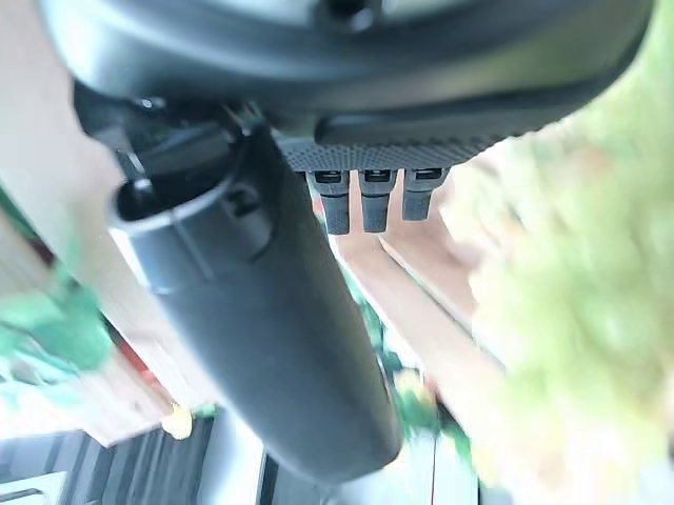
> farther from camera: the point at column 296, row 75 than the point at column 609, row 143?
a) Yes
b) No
b) No
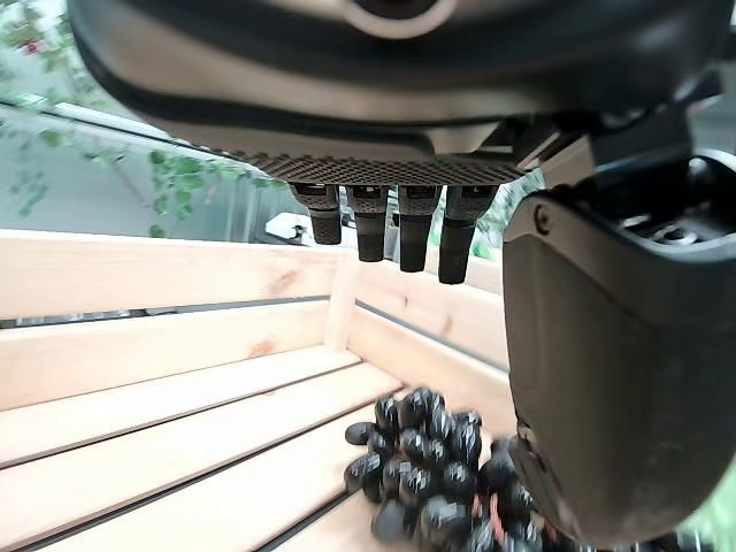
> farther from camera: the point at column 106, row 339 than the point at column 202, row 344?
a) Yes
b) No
b) No
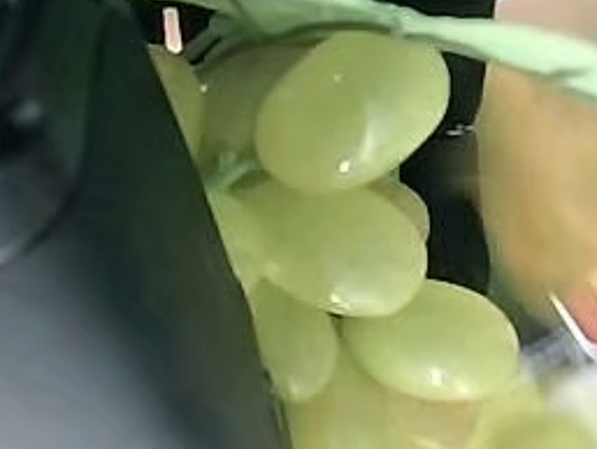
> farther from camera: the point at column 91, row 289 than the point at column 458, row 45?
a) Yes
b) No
b) No
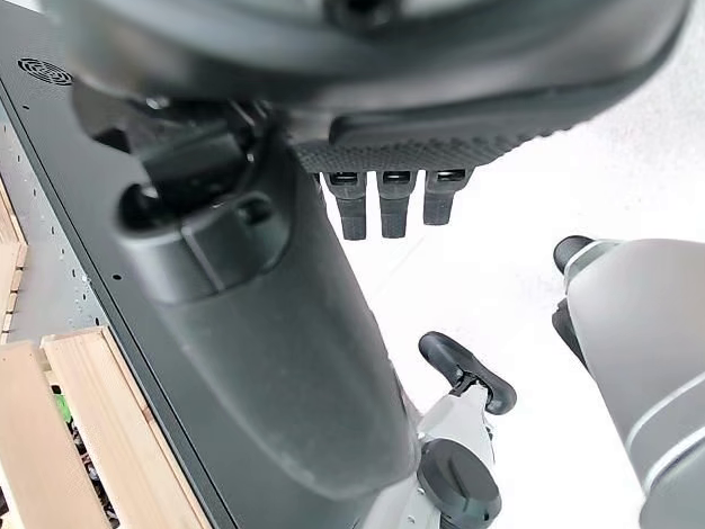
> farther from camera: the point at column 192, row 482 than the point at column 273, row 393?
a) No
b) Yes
b) Yes
